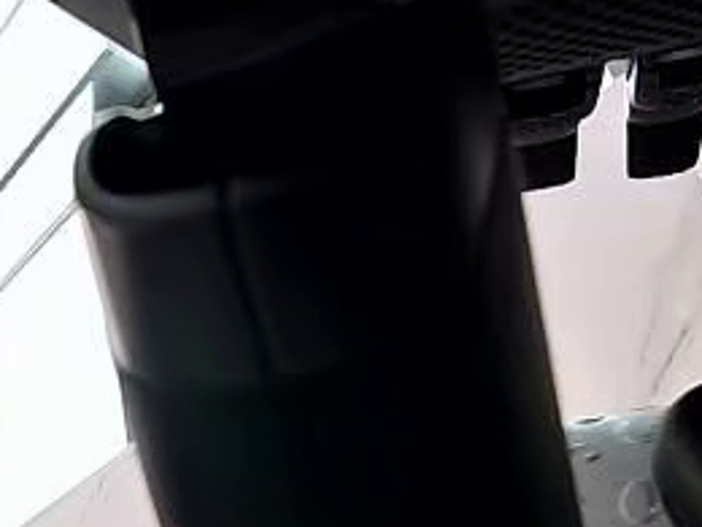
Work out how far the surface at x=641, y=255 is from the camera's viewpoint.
61.9 cm
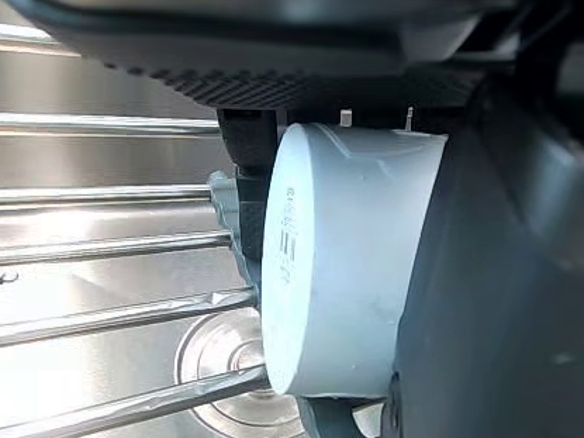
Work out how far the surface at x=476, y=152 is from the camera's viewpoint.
4.9 cm
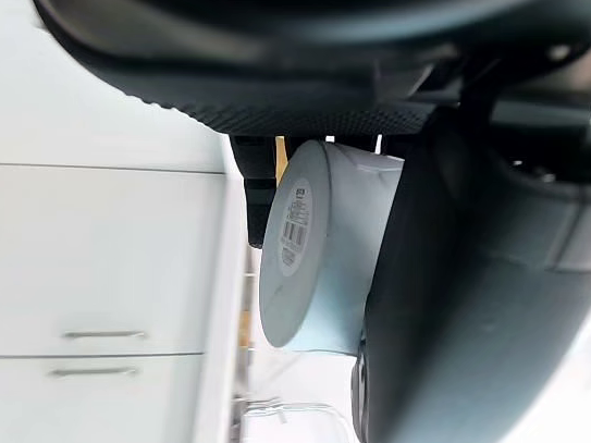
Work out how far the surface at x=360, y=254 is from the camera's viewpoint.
7.3 cm
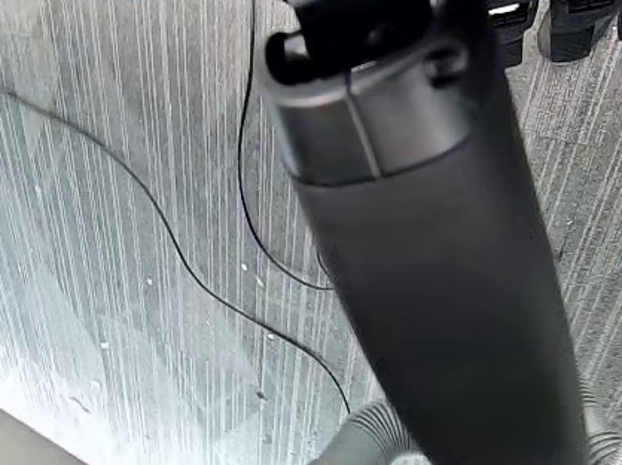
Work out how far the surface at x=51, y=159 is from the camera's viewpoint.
94.4 cm
